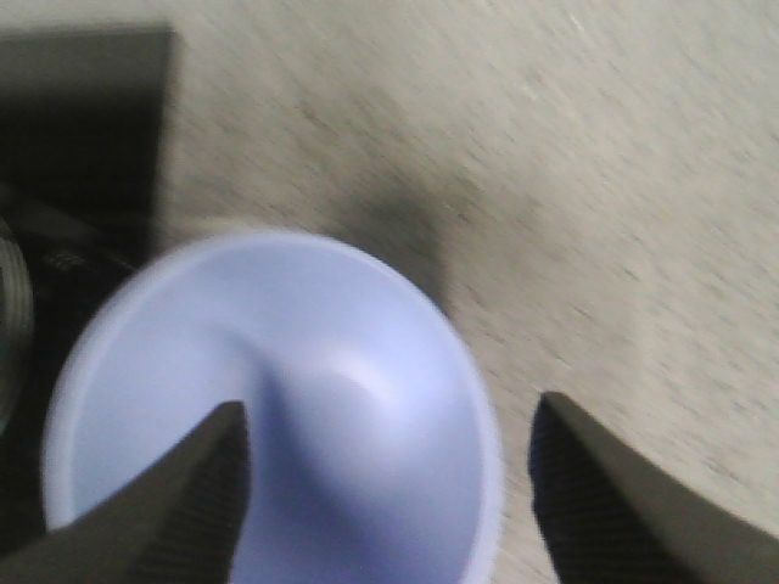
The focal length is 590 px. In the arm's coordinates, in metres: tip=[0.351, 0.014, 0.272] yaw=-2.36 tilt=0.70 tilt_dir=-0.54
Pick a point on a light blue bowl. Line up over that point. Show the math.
Light blue bowl: at (377, 473)
Where the gripper would land: (454, 454)
Gap right in the picture ≈ -0.036 m
Gap up in the picture ≈ -0.005 m
Picture right, in the arm's axes = (cos(yaw), sin(yaw)) = (cos(-2.36), sin(-2.36)) = (-0.710, -0.704)
Picture up, in the arm's axes = (-sin(yaw), cos(yaw)) = (0.704, -0.710)
Move = gap right × picture right + gap up × picture up = -0.036 × (-0.710, -0.704) + (-0.005) × (0.704, -0.710) = (0.022, 0.029) m
Goal = tip + move = (0.351, 0.014) + (0.022, 0.029) = (0.373, 0.043) m
Distance to move = √(0.022² + 0.029²) = 0.036 m
Already lined up (within 0.02 m)? 0.036 ≥ 0.02, so no
